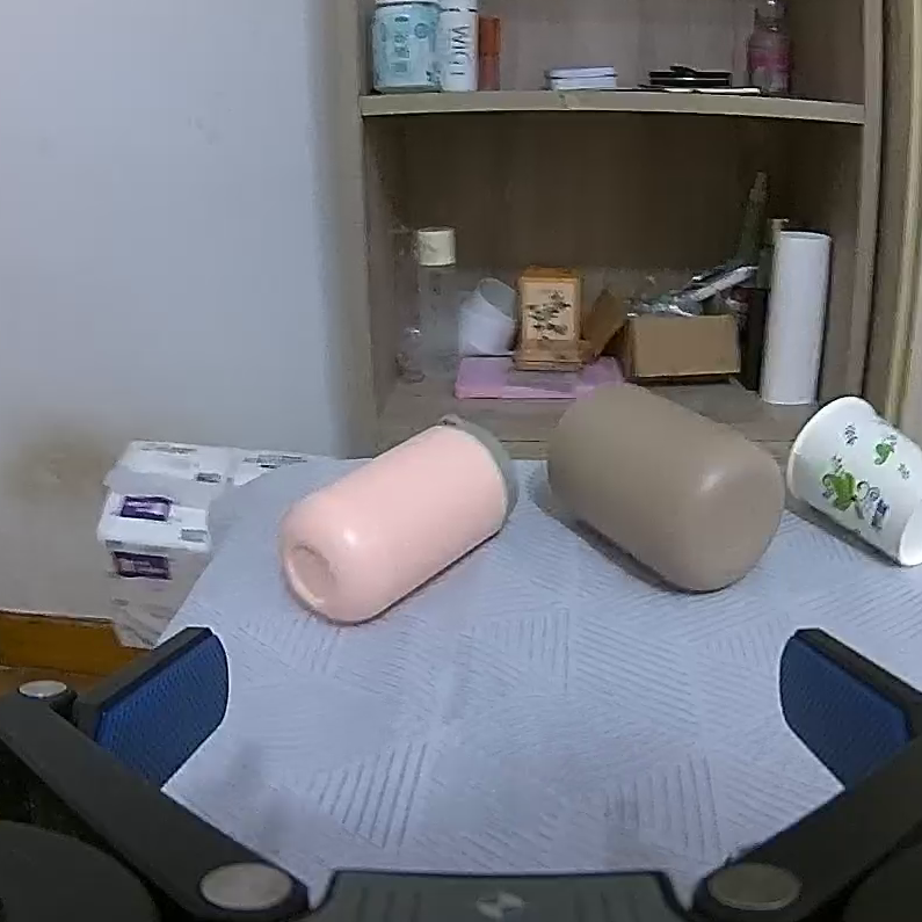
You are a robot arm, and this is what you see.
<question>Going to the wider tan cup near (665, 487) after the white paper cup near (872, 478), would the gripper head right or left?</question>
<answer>left</answer>
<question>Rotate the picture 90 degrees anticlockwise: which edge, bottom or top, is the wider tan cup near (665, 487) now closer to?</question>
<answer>top</answer>
